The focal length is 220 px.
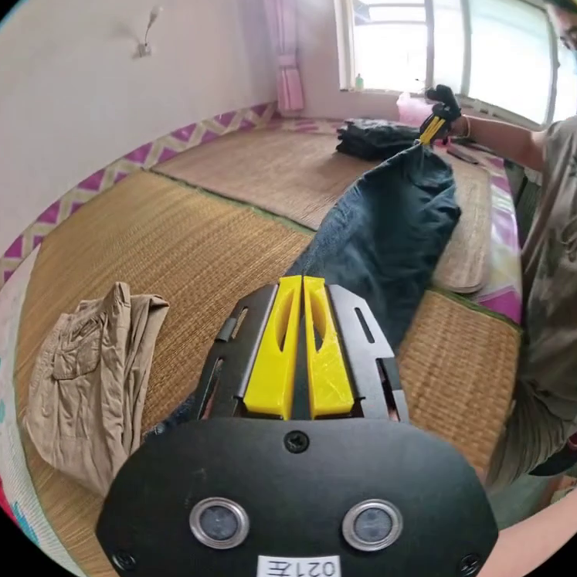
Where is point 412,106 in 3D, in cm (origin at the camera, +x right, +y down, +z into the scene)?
(87.7, -130.0, 105.2)

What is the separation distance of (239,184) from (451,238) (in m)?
0.843

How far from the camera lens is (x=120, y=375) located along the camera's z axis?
13.18 inches

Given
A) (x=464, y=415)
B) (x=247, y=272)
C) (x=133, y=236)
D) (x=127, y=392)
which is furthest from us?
(x=133, y=236)

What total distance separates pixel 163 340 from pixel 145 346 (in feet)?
0.135

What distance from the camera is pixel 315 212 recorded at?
2.102ft

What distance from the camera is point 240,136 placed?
1.663m

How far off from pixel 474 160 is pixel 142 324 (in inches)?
72.96

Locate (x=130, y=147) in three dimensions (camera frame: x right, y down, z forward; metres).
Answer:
(-1.413, -1.194, 1.370)

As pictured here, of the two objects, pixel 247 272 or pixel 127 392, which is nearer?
pixel 127 392

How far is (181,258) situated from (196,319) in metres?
0.235

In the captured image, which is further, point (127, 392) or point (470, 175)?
point (470, 175)

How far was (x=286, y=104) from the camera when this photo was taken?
6.216 feet

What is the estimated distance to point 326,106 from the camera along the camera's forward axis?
1807 mm

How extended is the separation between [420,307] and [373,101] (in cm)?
219.3

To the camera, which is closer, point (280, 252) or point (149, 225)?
point (280, 252)

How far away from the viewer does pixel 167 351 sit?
397mm

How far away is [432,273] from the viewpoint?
423 mm

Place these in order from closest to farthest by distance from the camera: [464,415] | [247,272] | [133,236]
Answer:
[464,415], [247,272], [133,236]

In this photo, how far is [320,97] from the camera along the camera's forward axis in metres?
1.773

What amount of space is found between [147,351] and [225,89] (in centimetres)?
252.2

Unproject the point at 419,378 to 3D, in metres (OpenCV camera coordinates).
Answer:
(0.210, 0.150, 0.298)

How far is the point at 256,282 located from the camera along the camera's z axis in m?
0.480
